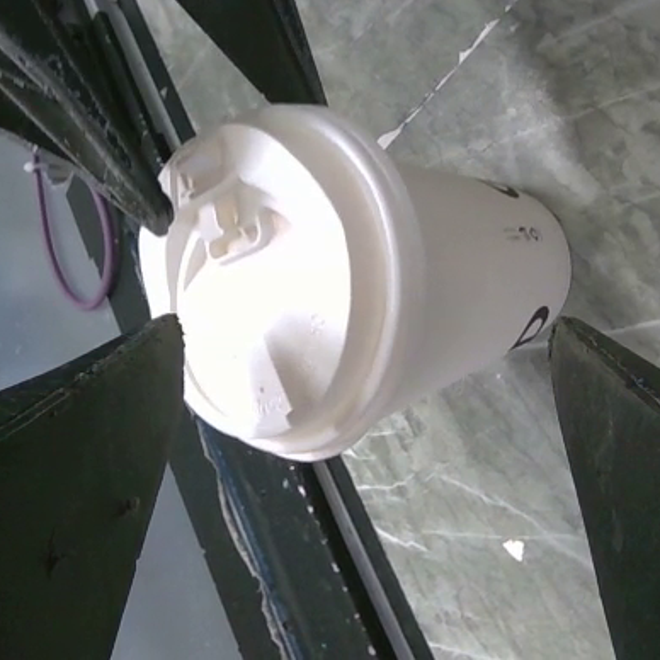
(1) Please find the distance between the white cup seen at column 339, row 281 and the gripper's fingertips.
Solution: ~14 mm
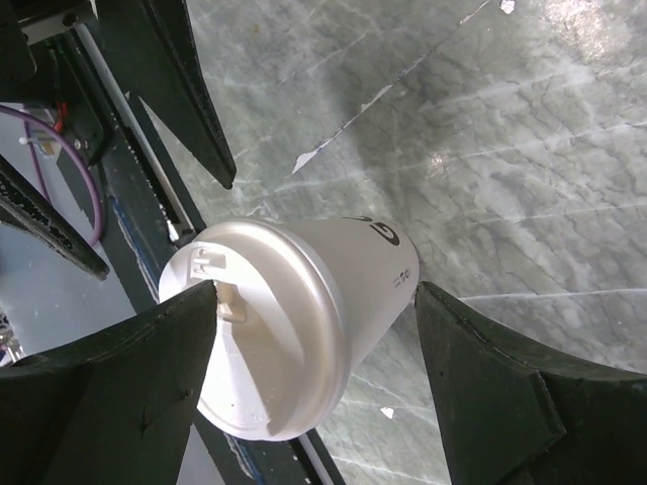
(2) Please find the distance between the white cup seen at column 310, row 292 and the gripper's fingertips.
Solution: ~17 mm
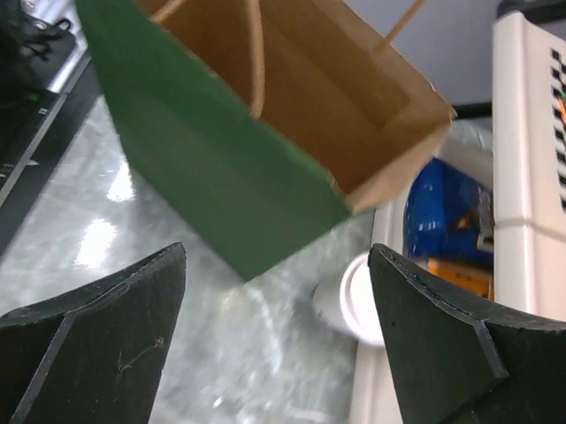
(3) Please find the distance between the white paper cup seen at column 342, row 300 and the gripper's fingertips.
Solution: ~200 mm
